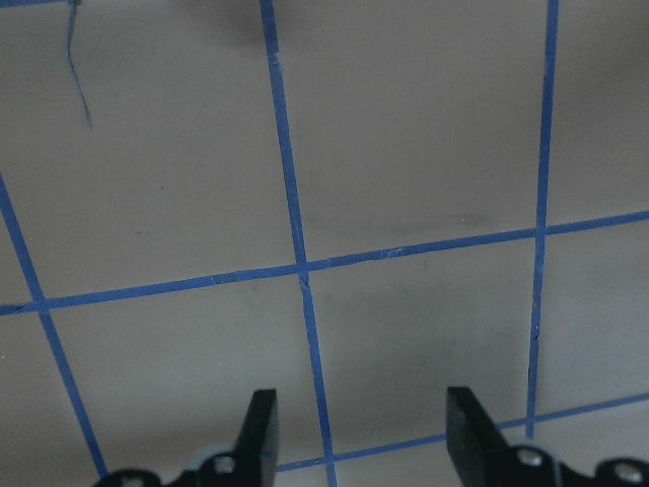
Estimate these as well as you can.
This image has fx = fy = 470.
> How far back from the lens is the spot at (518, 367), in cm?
50.6 centimeters
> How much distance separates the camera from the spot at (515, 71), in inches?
15.6 inches
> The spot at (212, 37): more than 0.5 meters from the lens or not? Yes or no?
No
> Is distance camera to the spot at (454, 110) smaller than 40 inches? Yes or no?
Yes
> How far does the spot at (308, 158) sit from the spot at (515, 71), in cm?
18.9 centimeters
